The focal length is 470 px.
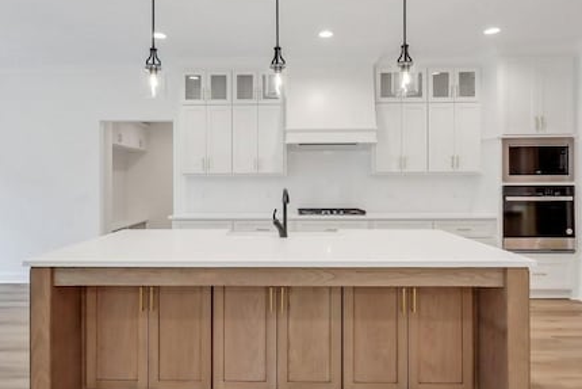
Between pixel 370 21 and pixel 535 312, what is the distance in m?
3.10

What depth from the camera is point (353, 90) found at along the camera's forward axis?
517 centimetres

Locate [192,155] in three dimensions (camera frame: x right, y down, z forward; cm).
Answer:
(-111, -45, 528)

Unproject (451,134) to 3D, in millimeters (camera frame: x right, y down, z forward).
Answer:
(1788, -669, 5286)

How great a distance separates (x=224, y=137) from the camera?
5285 mm

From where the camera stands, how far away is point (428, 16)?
3959 millimetres

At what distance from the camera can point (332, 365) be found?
2523mm

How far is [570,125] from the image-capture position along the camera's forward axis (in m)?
5.01

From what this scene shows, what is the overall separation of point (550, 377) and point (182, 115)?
4191 millimetres

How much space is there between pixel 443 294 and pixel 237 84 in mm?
3598

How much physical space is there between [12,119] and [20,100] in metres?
0.25

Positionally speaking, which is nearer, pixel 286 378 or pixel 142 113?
pixel 286 378

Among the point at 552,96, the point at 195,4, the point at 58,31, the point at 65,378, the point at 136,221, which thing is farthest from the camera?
the point at 136,221

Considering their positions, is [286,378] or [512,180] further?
[512,180]

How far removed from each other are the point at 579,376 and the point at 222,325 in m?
2.30

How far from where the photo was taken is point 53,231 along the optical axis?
222 inches

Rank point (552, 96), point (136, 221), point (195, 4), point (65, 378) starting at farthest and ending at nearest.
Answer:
point (136, 221), point (552, 96), point (195, 4), point (65, 378)

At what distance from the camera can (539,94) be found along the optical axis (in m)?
5.03

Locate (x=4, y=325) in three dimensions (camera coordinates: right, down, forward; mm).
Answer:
(-2454, 1122, 4004)

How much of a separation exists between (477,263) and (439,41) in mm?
3162

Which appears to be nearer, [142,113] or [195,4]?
[195,4]

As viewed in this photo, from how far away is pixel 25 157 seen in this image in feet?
18.4

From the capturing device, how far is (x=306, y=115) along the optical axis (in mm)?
5138
